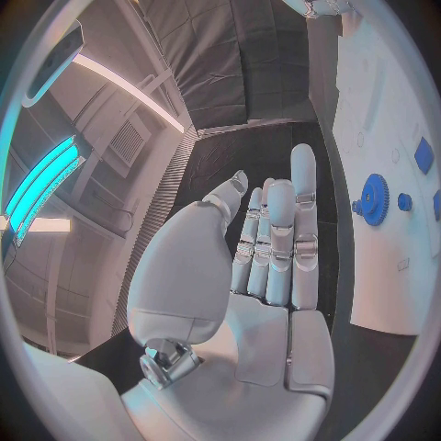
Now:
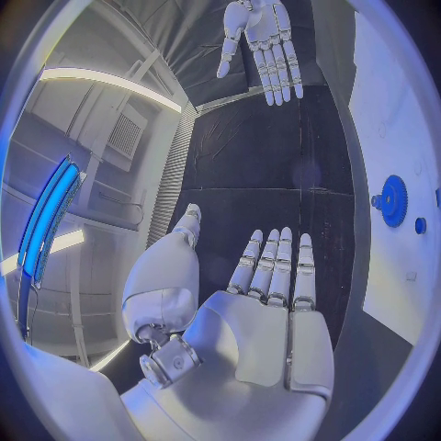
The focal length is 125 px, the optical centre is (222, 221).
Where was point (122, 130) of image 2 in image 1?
[126, 136]
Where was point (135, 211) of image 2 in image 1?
[125, 218]
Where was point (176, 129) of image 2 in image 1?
[177, 148]
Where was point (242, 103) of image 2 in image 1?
[240, 133]
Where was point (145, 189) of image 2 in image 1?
[138, 199]
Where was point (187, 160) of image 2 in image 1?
[183, 178]
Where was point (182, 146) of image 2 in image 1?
[179, 165]
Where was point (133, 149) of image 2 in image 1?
[133, 157]
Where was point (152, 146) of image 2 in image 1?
[152, 159]
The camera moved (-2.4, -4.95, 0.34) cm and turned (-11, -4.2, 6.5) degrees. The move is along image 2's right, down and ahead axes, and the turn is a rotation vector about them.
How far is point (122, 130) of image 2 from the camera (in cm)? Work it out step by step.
Match in image 1: (126, 136)
Lens distortion: too large to triangulate
Depth ~ 122.7 cm
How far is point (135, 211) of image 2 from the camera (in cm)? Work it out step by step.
Match in image 1: (125, 218)
Lens distortion: too large to triangulate
Depth ~ 139.8 cm
